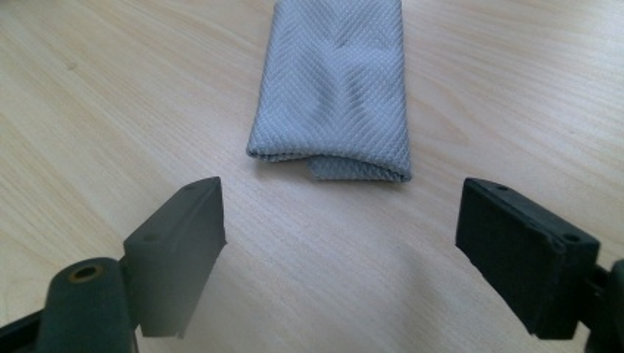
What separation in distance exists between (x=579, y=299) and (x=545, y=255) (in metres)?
0.01

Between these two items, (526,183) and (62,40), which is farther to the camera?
(62,40)

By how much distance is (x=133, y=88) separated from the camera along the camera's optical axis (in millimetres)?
176

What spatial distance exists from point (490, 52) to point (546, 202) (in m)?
0.10

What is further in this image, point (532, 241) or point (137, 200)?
point (137, 200)

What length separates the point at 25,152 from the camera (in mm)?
153

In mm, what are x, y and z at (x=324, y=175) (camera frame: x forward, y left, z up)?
(139, -6, 0)

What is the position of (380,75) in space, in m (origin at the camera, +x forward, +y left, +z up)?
(0.162, -0.035, 0.051)

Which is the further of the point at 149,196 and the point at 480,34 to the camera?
the point at 480,34

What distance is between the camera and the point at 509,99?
170 millimetres

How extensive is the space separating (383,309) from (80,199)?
0.14m

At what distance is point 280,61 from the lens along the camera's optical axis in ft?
0.57

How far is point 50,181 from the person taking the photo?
14.5 centimetres

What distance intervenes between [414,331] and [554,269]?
61 millimetres

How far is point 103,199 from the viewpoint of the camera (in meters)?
0.14

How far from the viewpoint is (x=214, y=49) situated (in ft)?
0.63

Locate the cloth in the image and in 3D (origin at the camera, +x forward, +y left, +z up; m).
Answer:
(339, 88), at (0.152, -0.013, 0.042)

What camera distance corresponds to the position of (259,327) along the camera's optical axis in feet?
0.37
